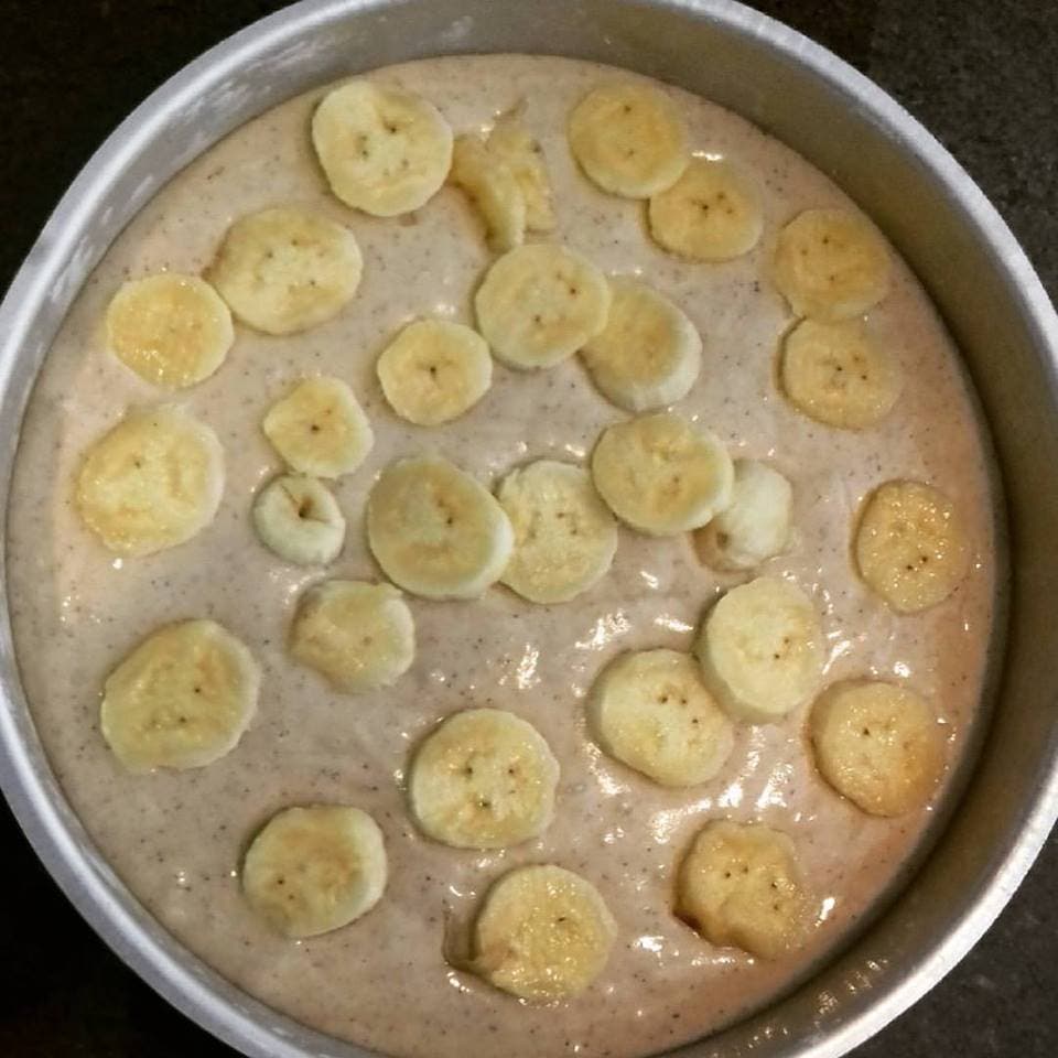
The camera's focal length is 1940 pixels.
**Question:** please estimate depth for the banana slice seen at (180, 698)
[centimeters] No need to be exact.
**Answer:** approximately 42 centimeters

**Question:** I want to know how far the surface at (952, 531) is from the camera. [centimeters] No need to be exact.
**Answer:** approximately 46 centimeters

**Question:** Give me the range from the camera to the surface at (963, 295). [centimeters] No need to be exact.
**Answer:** approximately 46 centimeters

